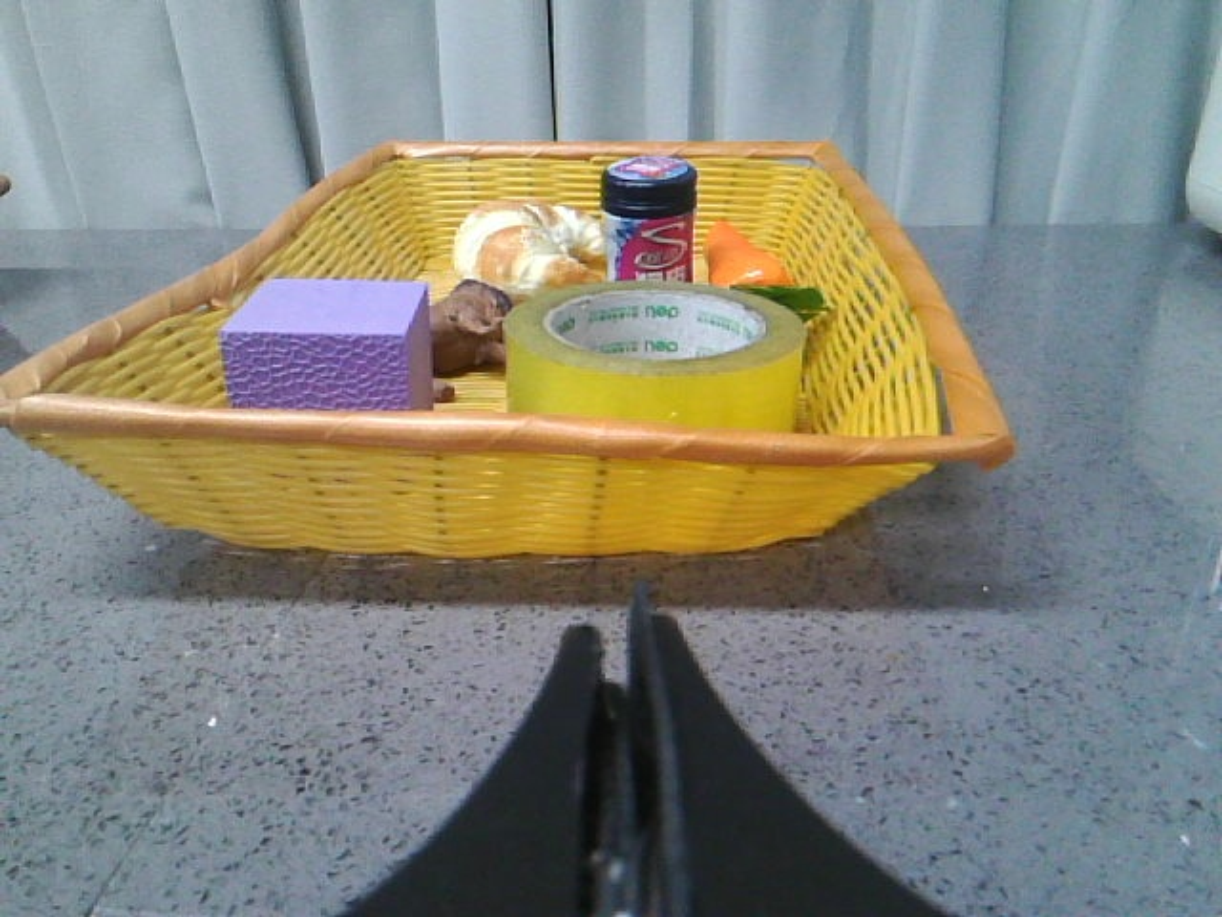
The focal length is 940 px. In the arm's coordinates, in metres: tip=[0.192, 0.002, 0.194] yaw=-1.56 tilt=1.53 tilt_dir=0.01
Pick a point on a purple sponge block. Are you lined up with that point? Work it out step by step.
Purple sponge block: at (325, 344)
Where the gripper would land if lowered vertically: below the picture
Gap right in the picture ~ -0.100 m
Gap up in the picture ~ 0.209 m
Picture right, in the arm's axes = (cos(yaw), sin(yaw)) = (cos(-1.56), sin(-1.56)) = (0.011, -1.000)
Picture up, in the arm's axes = (-sin(yaw), cos(yaw)) = (1.000, 0.011)
Move = gap right * picture right + gap up * picture up = -0.100 * (0.011, -1.000) + 0.209 * (1.000, 0.011) = (0.208, 0.102) m
Target = tip + move = (0.192, 0.002) + (0.208, 0.102) = (0.400, 0.104) m
Length of the move = sqrt(0.208**2 + 0.102**2) = 0.232 m
Lined up (within 0.02 m)? 0.232 >= 0.02, so no
